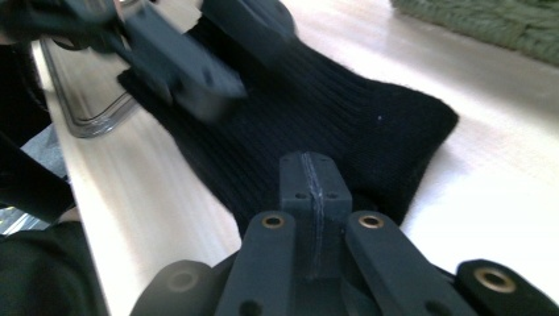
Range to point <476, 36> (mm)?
Roughly 125 mm.
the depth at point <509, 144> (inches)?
Close to 4.0 in.
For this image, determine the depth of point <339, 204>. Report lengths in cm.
It's about 7.5 cm away.
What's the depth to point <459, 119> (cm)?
11.3 cm from the camera.
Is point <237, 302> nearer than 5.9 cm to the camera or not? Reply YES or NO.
YES
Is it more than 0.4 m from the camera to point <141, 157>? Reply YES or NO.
NO
